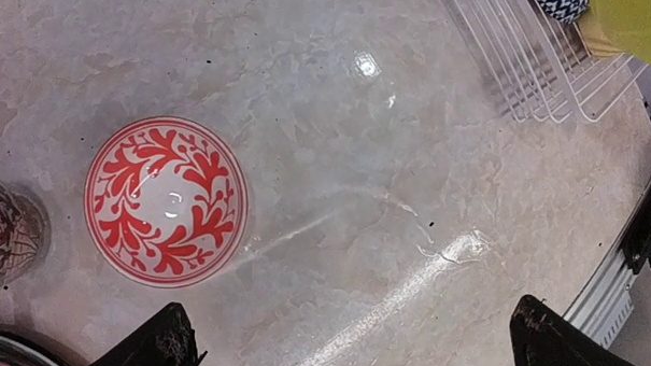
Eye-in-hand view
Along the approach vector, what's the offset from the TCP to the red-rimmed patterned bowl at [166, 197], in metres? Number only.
0.161
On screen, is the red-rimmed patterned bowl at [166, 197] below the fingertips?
no
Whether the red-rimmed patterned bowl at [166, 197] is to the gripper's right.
no
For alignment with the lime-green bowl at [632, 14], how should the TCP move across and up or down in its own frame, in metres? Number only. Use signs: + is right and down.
(+0.177, -0.075)
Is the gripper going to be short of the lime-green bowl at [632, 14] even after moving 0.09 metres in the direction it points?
yes
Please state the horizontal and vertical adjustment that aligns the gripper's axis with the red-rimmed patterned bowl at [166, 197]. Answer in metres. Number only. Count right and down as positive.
(-0.140, +0.075)
